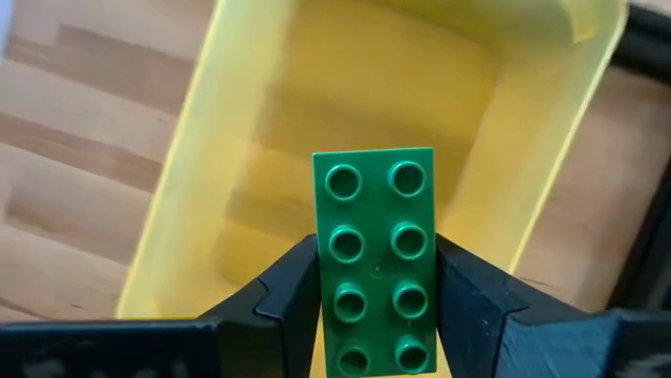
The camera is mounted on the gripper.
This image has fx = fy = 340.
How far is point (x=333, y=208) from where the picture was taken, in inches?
Roughly 3.5 inches.
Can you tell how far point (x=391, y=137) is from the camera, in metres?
Roughly 0.179 metres.
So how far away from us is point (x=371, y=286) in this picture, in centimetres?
Roughly 9.0 centimetres.
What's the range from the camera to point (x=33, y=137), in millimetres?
Roughly 183 millimetres.
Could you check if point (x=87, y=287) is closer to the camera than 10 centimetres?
No.
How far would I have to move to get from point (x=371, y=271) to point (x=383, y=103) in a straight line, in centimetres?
Roughly 11.0 centimetres.
